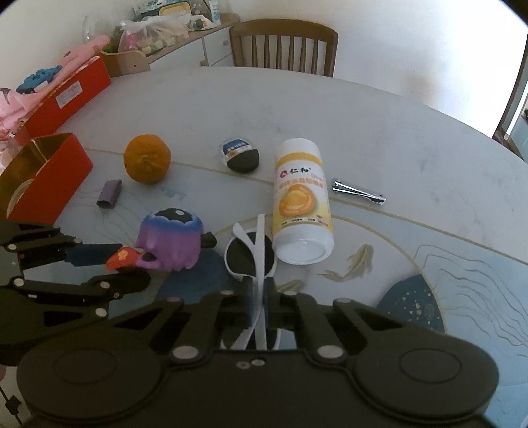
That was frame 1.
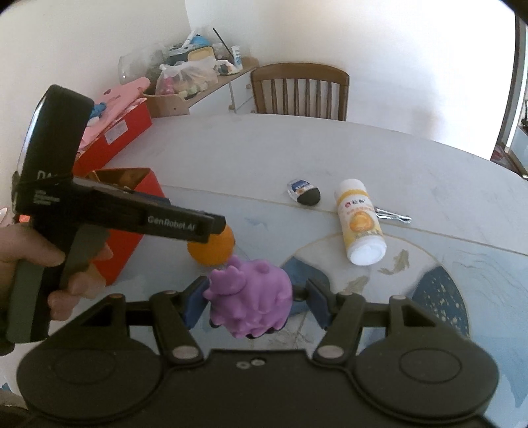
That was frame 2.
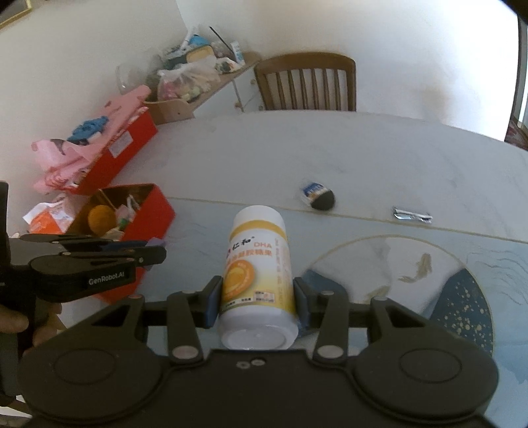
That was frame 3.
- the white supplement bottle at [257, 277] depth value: 12.1 cm
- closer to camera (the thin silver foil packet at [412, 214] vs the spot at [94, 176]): The thin silver foil packet at [412, 214]
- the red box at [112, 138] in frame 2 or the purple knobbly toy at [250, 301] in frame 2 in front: The purple knobbly toy
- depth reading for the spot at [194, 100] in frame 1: 36.4 cm
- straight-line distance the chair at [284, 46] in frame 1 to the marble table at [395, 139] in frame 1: 84.4 cm
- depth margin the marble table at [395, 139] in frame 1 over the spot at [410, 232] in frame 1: 7.8 cm
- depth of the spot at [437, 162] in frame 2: 37.8 cm
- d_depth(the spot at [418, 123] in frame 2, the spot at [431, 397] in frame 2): 89.7 cm
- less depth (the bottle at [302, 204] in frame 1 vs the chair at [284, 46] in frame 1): The bottle
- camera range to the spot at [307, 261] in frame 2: 27.7 cm
